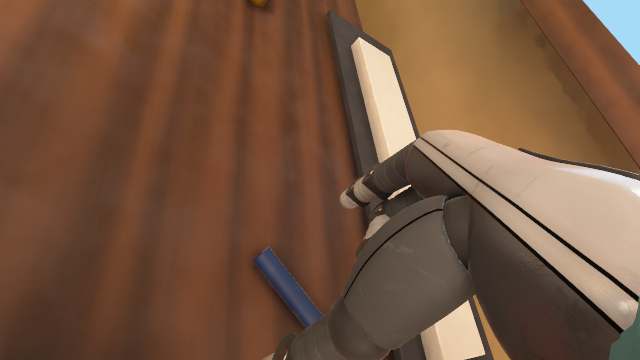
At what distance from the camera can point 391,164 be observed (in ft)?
0.495

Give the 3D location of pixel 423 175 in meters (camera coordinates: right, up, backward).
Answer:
(0.037, 0.002, -0.108)

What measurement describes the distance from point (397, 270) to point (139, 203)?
18.9 centimetres

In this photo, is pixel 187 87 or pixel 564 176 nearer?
pixel 564 176

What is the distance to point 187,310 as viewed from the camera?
0.195 meters

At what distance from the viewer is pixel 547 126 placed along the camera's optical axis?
0.789 m

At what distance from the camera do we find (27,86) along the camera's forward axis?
198 millimetres

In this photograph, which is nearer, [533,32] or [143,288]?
[143,288]

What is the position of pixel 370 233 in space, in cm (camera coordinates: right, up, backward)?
(2.6, -2.7, -15.7)

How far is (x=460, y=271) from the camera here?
0.076 metres

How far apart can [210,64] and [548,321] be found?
1.058 ft

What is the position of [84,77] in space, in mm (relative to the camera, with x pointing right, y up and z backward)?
(-171, 75, -223)

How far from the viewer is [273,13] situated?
0.416 metres

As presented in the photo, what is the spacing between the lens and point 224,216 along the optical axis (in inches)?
9.42

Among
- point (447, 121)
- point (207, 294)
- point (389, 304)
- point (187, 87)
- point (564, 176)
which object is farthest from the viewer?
point (447, 121)

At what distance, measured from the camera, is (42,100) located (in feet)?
0.655

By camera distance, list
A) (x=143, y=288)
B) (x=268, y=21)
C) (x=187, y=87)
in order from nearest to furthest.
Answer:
(x=143, y=288)
(x=187, y=87)
(x=268, y=21)

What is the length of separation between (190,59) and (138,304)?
218 millimetres

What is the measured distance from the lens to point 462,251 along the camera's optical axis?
0.077 m

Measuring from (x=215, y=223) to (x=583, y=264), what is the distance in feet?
0.723

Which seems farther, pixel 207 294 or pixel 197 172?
pixel 197 172

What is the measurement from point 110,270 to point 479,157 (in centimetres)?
20.2

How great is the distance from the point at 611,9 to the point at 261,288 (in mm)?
838
